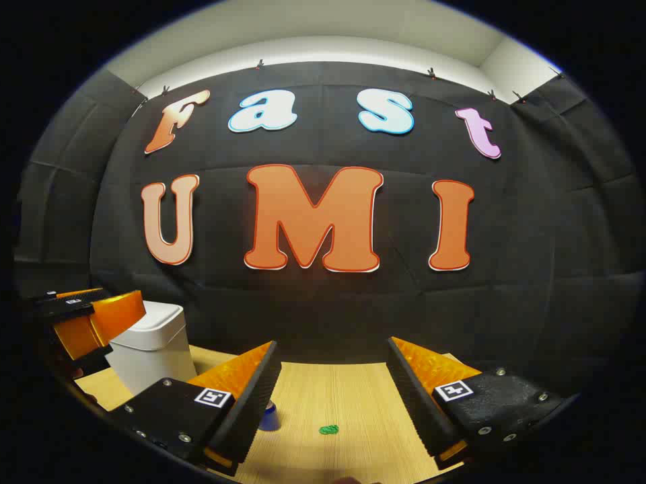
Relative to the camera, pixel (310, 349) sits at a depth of 57.5 cm.
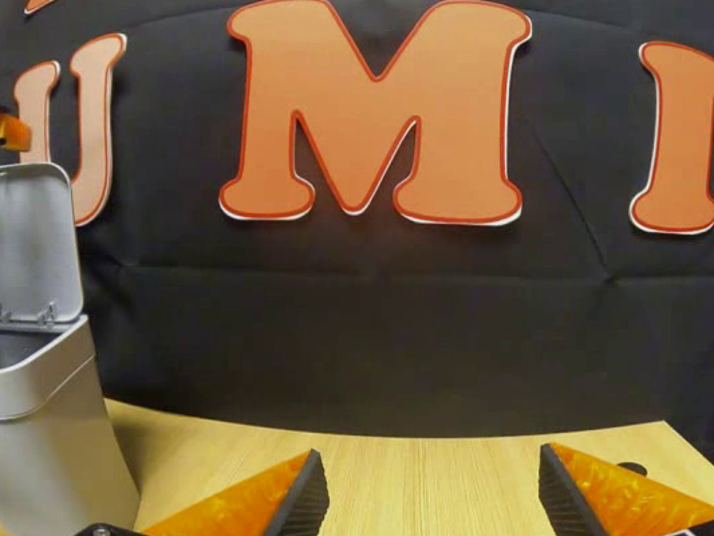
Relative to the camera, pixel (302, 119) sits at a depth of 45.9 cm.
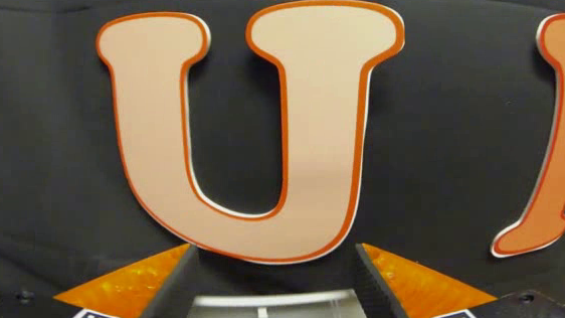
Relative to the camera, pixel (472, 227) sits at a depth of 24.8 cm.
